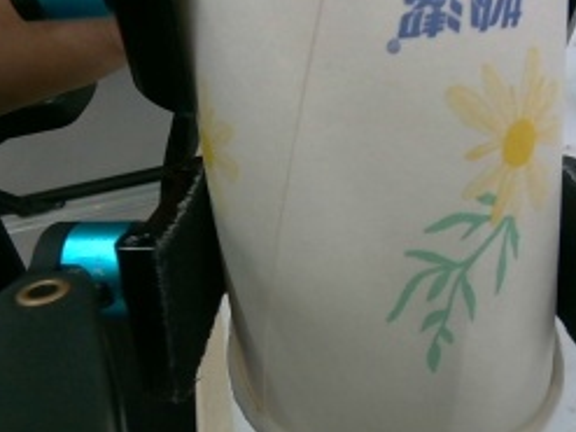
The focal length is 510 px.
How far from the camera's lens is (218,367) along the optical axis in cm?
22.0

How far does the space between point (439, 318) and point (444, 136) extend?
0.028 m

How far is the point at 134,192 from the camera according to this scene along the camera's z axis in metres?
1.470

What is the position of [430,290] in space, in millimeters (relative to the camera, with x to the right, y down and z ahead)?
(21, 11, 74)

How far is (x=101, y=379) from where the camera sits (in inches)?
2.30

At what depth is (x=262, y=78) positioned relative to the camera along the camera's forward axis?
69mm

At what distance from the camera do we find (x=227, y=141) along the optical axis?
0.077 meters

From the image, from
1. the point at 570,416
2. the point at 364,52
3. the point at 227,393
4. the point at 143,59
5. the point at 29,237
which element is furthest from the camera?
the point at 29,237

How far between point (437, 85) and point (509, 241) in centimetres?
2.7

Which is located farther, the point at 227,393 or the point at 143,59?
the point at 227,393

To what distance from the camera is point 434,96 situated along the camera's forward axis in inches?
2.57

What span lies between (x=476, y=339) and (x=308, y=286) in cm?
2.8

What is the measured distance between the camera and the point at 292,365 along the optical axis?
85mm

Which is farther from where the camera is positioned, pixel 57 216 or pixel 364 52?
pixel 57 216

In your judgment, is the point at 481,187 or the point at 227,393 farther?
the point at 227,393

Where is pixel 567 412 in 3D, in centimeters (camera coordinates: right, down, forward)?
(9.9, 7.0, 17.0)

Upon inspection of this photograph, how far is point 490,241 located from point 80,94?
1.204ft

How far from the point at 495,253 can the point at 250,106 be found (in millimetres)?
42

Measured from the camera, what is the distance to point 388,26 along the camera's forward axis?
6.3 centimetres

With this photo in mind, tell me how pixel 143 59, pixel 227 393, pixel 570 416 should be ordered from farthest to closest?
pixel 227 393, pixel 570 416, pixel 143 59

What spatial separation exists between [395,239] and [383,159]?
1.2 cm

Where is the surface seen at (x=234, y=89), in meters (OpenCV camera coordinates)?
(-0.007, -0.018, 0.073)

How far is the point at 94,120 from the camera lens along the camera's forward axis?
5.905ft
